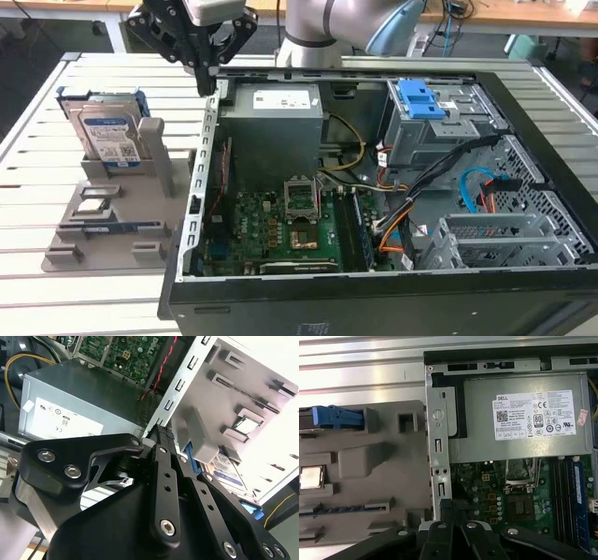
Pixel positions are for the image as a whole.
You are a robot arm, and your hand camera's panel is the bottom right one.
To pick up the small chip at (310, 478), how wide is it across? Roughly is fine. 4 cm.
Estimate the distance that separates the disk at (337, 418) and the small chip at (310, 478). Roughly is fine. 17 cm.
Given the disk at (337, 418) and the small chip at (310, 478), return the one closer to the camera. The disk.
What's the depth to the holder at (367, 471)? Roughly is fine. 23 cm.
